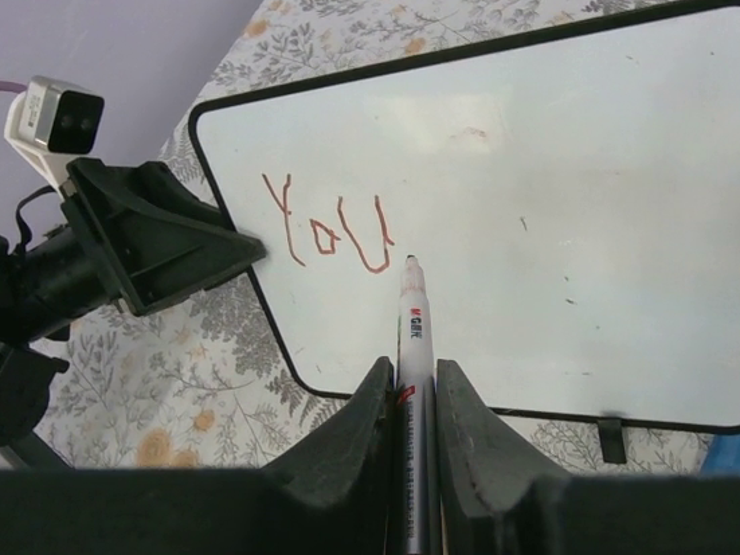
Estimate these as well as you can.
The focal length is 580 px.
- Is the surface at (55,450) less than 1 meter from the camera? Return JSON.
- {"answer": true}
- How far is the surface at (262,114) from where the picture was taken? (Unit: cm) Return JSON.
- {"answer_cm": 32.7}
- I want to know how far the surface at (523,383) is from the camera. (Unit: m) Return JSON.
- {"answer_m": 0.335}
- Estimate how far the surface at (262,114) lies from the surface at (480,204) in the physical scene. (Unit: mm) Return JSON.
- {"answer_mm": 130}
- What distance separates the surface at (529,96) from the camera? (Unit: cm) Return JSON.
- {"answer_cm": 24.9}
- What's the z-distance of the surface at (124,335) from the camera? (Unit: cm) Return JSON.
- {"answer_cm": 59.2}
